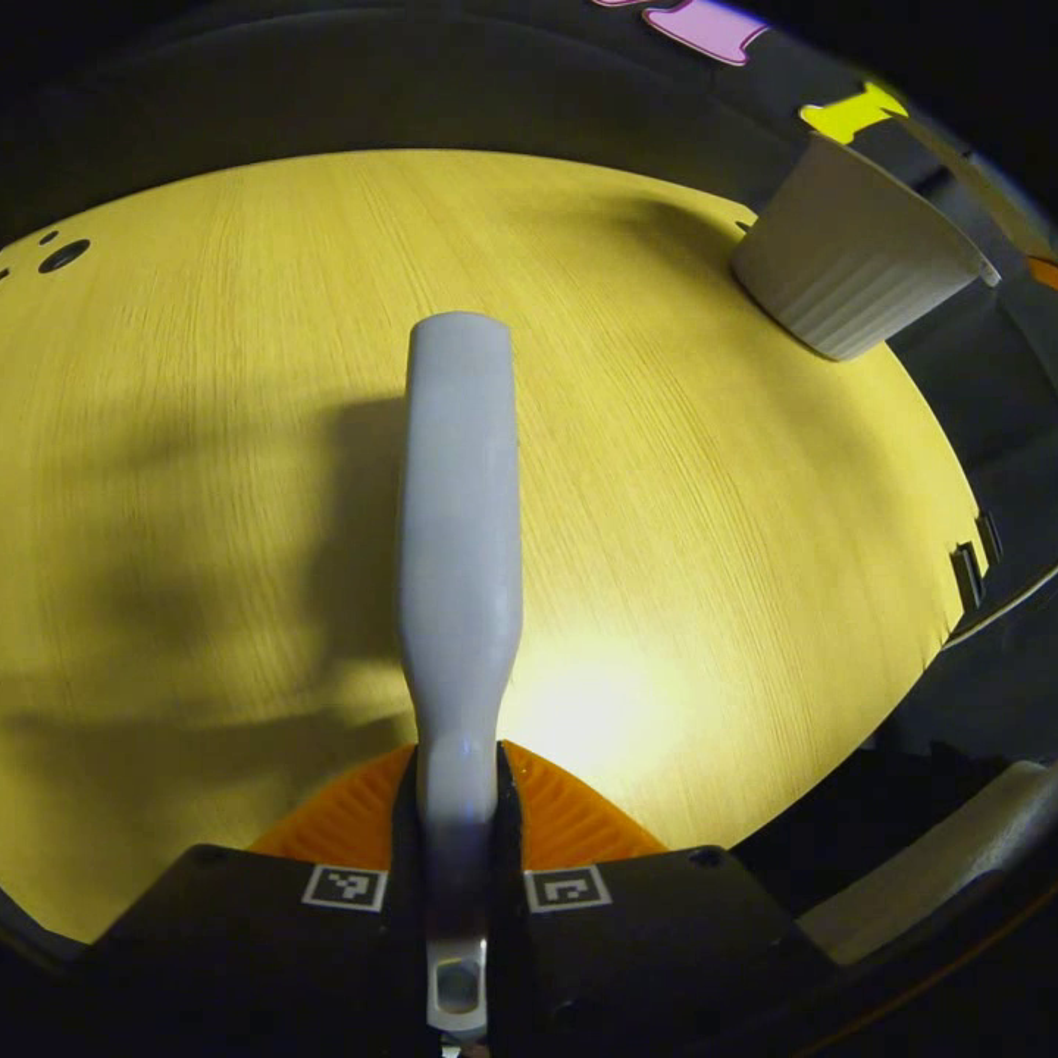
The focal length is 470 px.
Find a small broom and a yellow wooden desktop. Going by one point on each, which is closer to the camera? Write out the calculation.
Small broom: at (459, 515), depth ≈ 10.7 cm
Yellow wooden desktop: at (140, 484), depth ≈ 16.3 cm
Comparison: 10.7 < 16.3
Answer: small broom
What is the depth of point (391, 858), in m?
0.073
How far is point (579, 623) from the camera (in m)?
0.181
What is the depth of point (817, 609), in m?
0.205
